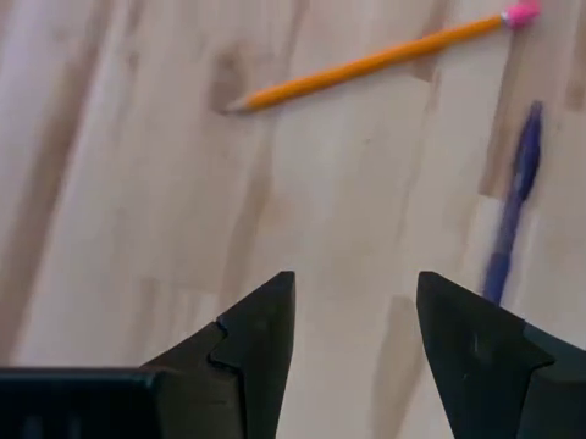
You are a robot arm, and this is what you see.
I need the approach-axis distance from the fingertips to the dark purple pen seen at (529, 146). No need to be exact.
148 mm
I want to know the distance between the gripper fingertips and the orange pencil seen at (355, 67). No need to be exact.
155 mm
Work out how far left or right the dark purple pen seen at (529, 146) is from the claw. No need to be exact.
114 mm to the right
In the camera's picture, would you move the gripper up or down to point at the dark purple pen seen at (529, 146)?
up
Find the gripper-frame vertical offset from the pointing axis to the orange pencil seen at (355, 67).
62 mm up
